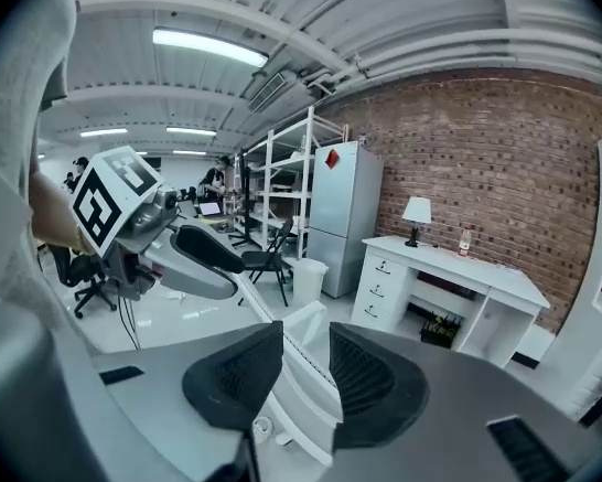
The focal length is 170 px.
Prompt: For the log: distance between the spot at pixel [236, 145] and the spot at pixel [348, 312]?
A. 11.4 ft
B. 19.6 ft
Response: B. 19.6 ft

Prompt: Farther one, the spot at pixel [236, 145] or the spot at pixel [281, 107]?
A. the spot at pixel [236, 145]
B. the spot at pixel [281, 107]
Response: A. the spot at pixel [236, 145]

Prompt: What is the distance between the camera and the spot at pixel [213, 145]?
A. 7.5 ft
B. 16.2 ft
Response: B. 16.2 ft

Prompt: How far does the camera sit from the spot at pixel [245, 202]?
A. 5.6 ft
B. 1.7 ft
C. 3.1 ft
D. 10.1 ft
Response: D. 10.1 ft

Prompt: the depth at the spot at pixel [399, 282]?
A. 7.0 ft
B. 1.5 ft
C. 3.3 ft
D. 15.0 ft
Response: C. 3.3 ft

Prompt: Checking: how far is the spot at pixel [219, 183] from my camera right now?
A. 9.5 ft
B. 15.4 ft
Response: A. 9.5 ft

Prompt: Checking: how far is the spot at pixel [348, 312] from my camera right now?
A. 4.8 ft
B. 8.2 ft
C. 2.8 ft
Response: A. 4.8 ft

